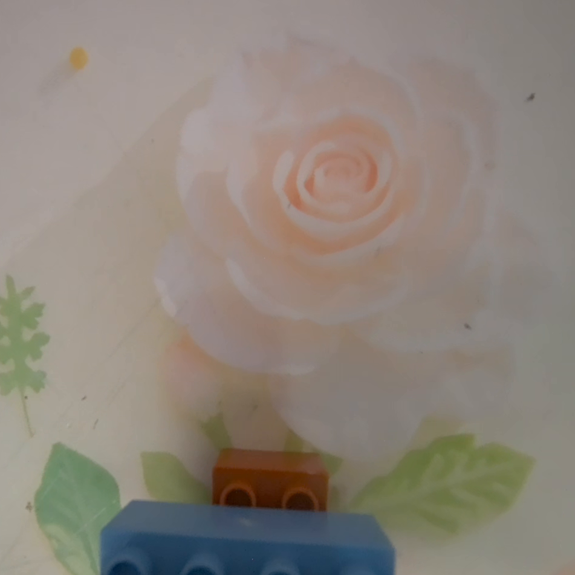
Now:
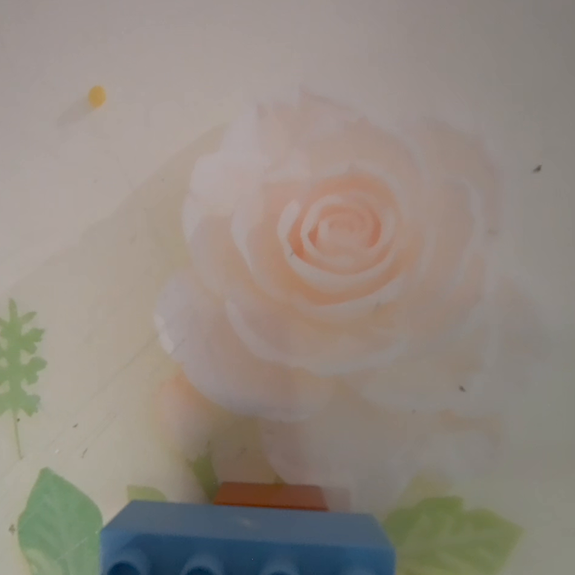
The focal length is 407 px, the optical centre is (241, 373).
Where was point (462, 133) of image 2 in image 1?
[453, 67]
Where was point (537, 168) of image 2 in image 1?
[531, 96]
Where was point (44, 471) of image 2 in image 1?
[56, 446]
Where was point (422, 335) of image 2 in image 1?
[425, 276]
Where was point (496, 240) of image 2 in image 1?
[493, 174]
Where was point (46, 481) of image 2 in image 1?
[59, 456]
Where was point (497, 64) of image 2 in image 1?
out of view
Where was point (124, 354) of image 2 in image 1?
[127, 322]
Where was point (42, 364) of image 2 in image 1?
[45, 339]
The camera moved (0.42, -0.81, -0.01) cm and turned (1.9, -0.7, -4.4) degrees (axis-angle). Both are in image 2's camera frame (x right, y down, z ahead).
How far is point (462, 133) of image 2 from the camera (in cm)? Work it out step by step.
In image 1: (453, 67)
Lens distortion: small, but non-square pixels can throw off triangulation
Depth ≈ 12.1 cm
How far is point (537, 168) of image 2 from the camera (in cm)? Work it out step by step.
In image 1: (531, 96)
Lens distortion: small, but non-square pixels can throw off triangulation
Depth ≈ 11.9 cm
